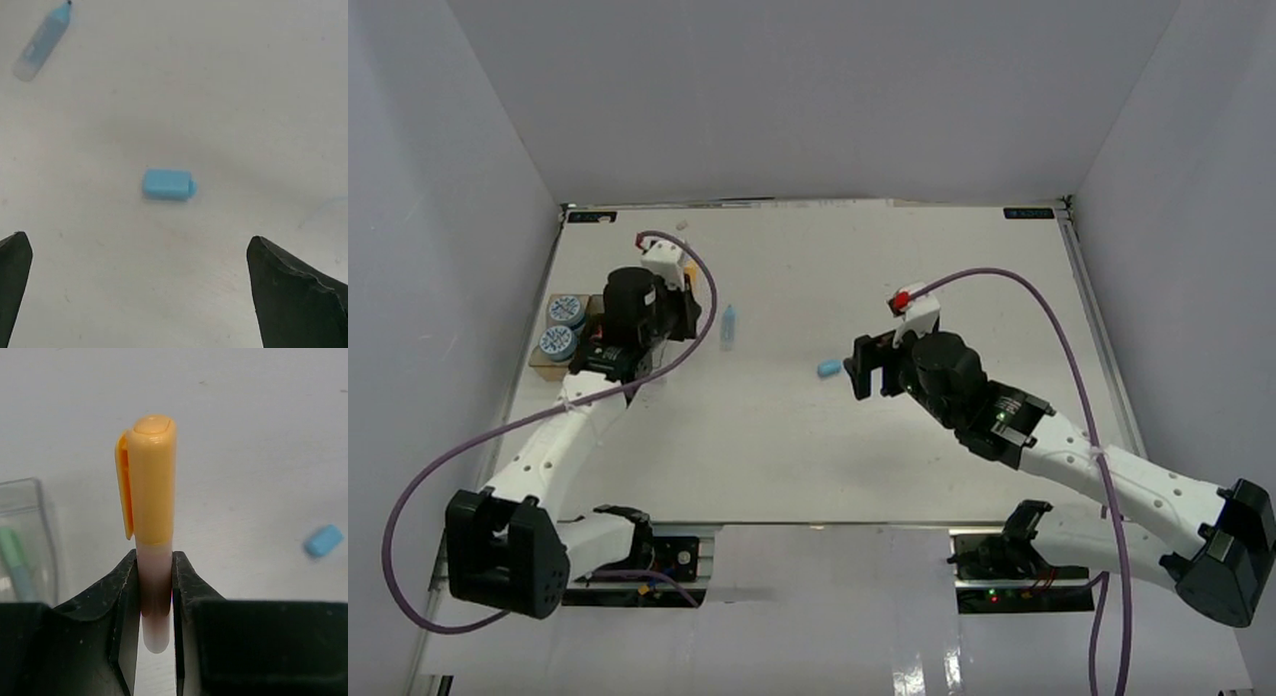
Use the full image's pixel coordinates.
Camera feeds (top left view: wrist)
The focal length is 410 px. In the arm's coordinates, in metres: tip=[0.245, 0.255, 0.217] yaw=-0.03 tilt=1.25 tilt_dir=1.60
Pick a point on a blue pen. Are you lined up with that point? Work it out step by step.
Blue pen: at (44, 39)
Where the gripper would land if lowered vertically: (183, 306)
Gap right in the picture ≈ -0.140 m
Gap up in the picture ≈ 0.269 m
Picture right, in the arm's axes = (cos(yaw), sin(yaw)) = (cos(-0.03), sin(-0.03)) = (1.000, -0.030)
Picture up, in the arm's axes = (-sin(yaw), cos(yaw)) = (0.030, 1.000)
Move = gap right × picture right + gap up × picture up = -0.140 × (1.000, -0.030) + 0.269 × (0.030, 1.000) = (-0.132, 0.273) m
New position = tip + move = (0.245, 0.255) + (-0.132, 0.273) = (0.113, 0.528) m
Distance to move = √((-0.132)² + 0.273²) = 0.303 m
Lined up (within 0.02 m)? 0.303 ≥ 0.02, so no
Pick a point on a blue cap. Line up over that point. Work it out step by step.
Blue cap: at (167, 184)
Where the gripper would land if lowered vertically: (183, 306)
Gap right in the picture ≈ -0.011 m
Gap up in the picture ≈ 0.100 m
Picture right, in the arm's axes = (cos(yaw), sin(yaw)) = (cos(-0.03), sin(-0.03)) = (1.000, -0.030)
Picture up, in the arm's axes = (-sin(yaw), cos(yaw)) = (0.030, 1.000)
Move = gap right × picture right + gap up × picture up = -0.011 × (1.000, -0.030) + 0.100 × (0.030, 1.000) = (-0.008, 0.100) m
New position = tip + move = (0.245, 0.255) + (-0.008, 0.100) = (0.237, 0.355) m
Distance to move = √((-0.008)² + 0.100²) = 0.100 m
Lined up to begin with (within 0.02 m)? 0.100 ≥ 0.02, so no
